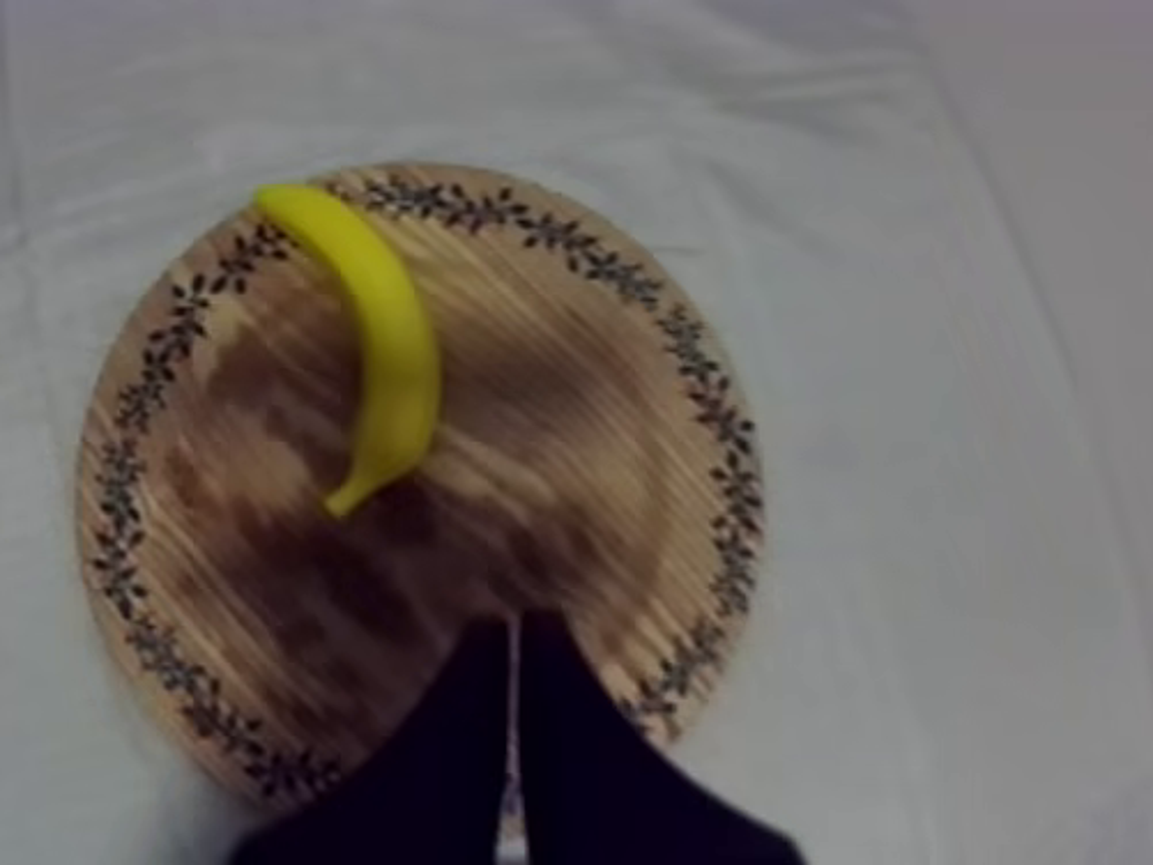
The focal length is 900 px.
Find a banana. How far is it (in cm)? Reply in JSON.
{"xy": [380, 346], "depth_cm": 36.0}
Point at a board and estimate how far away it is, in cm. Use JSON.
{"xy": [627, 438], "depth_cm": 40.6}
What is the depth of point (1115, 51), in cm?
54.5
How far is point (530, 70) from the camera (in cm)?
43.4
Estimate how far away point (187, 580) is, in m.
0.352
